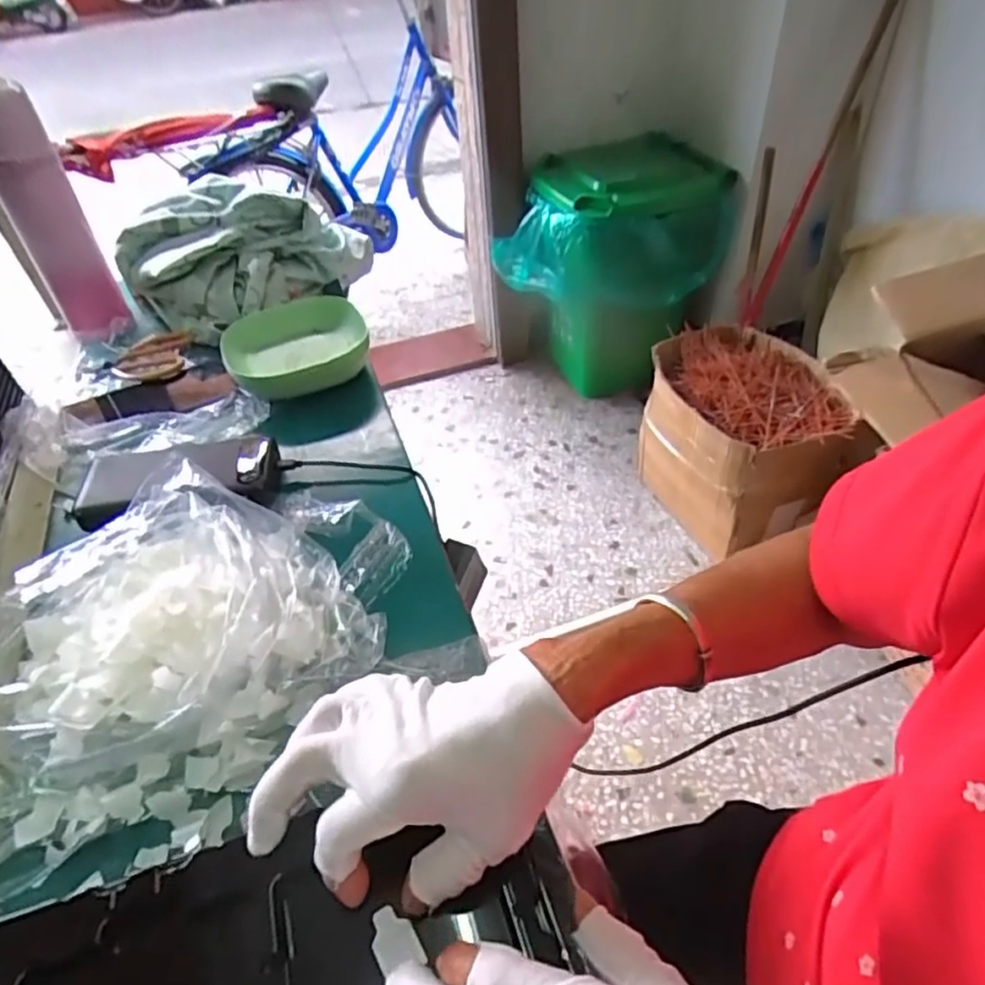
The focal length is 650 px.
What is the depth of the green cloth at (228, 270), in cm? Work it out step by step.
Endpoints: (132, 298), (325, 215)
Real size ~ 24.5 cm
Size in the image = sqrt((325 - 132)**2 + (298 - 215)**2) = 210 px
Depth = focal length * real size / size in the image = 650 * 24.5 / 210 = 75.8 cm
